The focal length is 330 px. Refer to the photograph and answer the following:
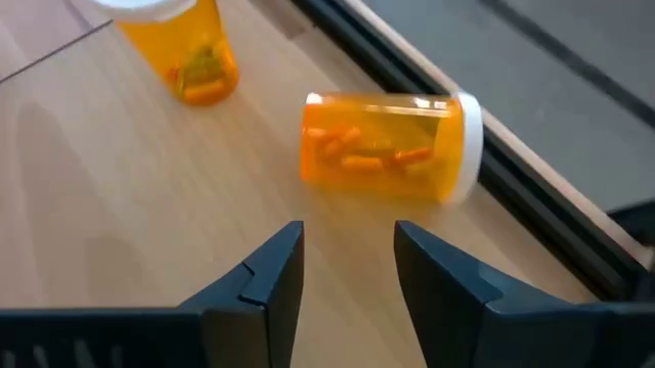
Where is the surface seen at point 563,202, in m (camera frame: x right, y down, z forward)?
(0.129, 0.009, 0.180)

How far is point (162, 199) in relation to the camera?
199 mm

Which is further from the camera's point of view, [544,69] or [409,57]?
[544,69]

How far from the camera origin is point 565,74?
1152mm

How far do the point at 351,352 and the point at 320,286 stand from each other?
0.036 metres

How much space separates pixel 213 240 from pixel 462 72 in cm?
118.1

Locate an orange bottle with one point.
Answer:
(389,145)

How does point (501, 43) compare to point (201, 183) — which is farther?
point (501, 43)

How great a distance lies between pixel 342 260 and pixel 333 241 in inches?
0.46

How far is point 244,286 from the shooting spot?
0.211ft

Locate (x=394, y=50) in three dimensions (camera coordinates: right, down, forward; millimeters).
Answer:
(45, -89, 221)

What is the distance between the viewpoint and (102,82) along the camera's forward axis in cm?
23.7

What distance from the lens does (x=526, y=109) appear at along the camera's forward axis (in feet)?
3.616

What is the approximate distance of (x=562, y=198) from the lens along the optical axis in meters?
0.182

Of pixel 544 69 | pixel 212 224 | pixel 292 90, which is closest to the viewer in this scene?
pixel 212 224

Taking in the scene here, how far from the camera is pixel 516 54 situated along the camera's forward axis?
1.181 metres

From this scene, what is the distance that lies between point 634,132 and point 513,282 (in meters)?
1.409

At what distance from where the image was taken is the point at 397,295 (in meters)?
0.180
